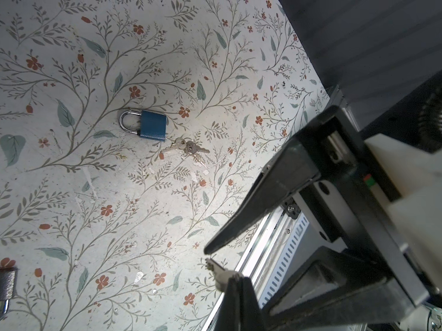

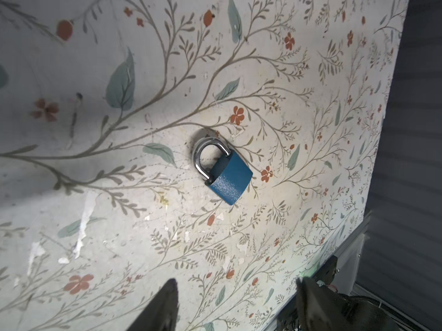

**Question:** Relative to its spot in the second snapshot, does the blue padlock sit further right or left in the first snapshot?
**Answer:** Left.

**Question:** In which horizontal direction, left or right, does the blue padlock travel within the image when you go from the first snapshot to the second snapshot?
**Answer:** Right.

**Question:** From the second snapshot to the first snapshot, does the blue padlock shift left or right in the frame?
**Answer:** Left.

